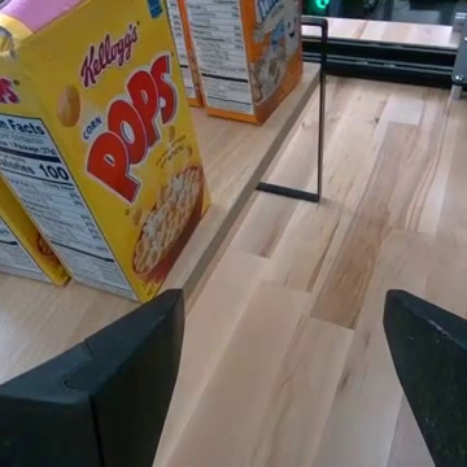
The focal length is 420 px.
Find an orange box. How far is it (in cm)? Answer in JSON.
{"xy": [244, 30], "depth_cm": 22.8}
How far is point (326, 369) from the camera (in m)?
0.32
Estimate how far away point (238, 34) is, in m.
0.23
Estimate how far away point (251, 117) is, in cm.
27.3
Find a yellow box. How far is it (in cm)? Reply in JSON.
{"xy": [65, 92], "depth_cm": 12.3}
